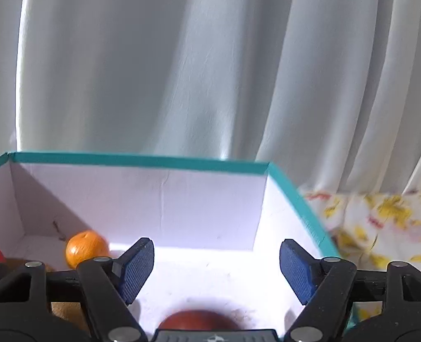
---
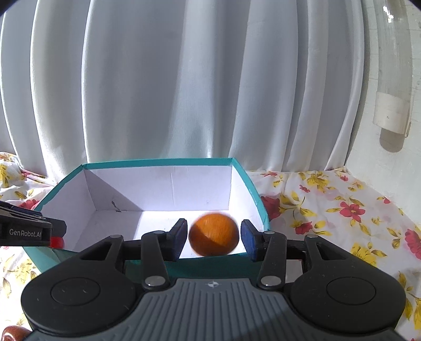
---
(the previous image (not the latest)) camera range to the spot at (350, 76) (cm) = 38.6
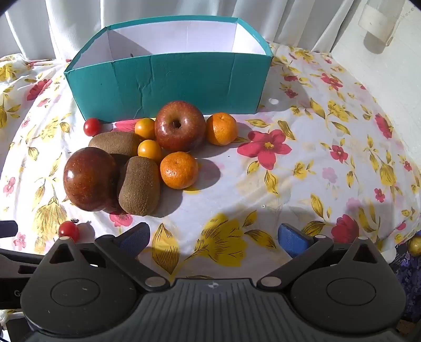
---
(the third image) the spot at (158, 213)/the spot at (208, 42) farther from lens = spot at (208, 42)
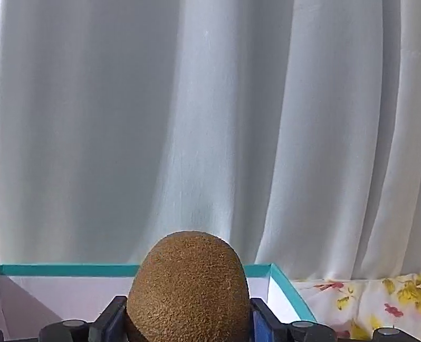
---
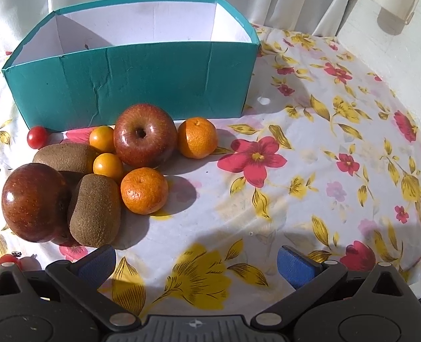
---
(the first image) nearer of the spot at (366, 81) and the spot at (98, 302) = spot at (98, 302)
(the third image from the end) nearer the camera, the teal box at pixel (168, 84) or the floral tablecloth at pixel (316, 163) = teal box
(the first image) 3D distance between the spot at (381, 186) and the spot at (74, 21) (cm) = 55.0
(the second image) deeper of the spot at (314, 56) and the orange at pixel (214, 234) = spot at (314, 56)
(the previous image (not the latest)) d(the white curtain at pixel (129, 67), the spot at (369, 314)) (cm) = 42.3
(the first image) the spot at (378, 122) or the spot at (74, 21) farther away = spot at (378, 122)
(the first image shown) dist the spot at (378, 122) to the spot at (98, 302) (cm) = 47.2
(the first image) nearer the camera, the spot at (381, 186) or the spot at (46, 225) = spot at (46, 225)
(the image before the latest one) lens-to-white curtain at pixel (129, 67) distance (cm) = 43.2
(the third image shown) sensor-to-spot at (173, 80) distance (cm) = 23.0
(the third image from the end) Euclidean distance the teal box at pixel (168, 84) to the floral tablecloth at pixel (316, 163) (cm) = 24.2
